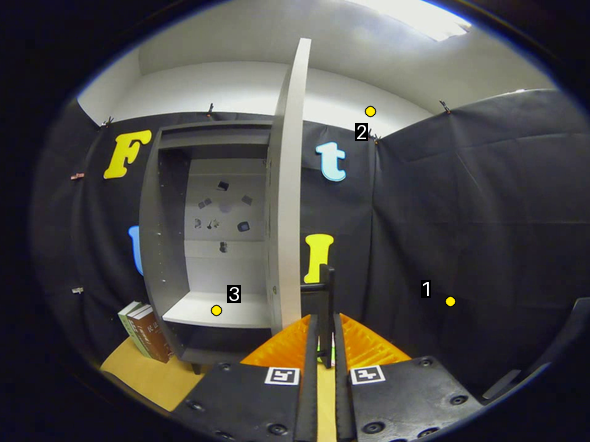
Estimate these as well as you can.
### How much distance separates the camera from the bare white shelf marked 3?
Approx. 555 mm

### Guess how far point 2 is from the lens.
Approx. 1590 mm

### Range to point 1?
Approx. 715 mm

